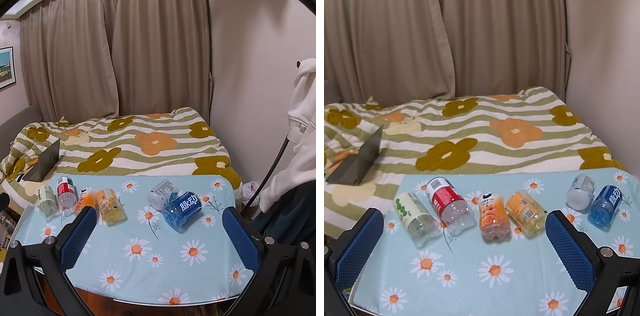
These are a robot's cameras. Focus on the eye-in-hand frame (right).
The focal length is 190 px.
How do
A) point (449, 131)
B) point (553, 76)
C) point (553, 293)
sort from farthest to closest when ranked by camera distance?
point (553, 76), point (449, 131), point (553, 293)

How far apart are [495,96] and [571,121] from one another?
665 millimetres

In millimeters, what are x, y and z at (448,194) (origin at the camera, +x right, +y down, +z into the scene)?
(-71, 77, 396)

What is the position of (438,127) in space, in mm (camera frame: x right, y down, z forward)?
(-258, -183, 1130)

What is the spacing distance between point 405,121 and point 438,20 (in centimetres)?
77.4

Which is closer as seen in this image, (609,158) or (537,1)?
(609,158)

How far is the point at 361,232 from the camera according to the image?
7.6cm

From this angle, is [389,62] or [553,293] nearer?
[553,293]

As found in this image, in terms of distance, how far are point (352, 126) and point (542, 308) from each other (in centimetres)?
129.0

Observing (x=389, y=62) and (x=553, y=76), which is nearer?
(x=389, y=62)

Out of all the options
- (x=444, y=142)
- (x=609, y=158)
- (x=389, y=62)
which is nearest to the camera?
(x=609, y=158)

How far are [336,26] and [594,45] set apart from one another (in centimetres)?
201.2

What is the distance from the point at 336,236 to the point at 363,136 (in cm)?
63.6

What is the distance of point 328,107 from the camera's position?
0.991 m

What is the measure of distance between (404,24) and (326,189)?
1280 mm

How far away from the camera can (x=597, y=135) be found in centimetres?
112.0

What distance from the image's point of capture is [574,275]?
2.92 inches

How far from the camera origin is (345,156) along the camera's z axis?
92.7cm

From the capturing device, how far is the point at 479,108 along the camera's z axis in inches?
47.53

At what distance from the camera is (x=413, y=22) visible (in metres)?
1.113

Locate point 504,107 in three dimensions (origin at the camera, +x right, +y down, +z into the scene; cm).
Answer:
(15.8, -34.1, 127.9)

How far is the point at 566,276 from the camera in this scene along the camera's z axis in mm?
288

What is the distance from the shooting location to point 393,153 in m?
0.948
